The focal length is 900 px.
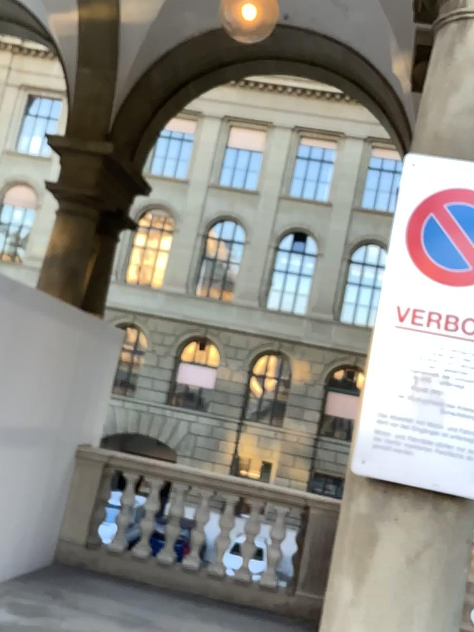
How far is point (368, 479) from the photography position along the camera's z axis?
8.91 ft

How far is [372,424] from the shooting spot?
8.91 ft

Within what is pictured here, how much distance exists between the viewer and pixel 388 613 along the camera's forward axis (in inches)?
104

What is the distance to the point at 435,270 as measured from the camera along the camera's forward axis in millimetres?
2717

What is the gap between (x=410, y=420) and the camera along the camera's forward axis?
2.68 m

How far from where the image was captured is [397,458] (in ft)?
8.75

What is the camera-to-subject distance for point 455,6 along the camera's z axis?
2.90 metres
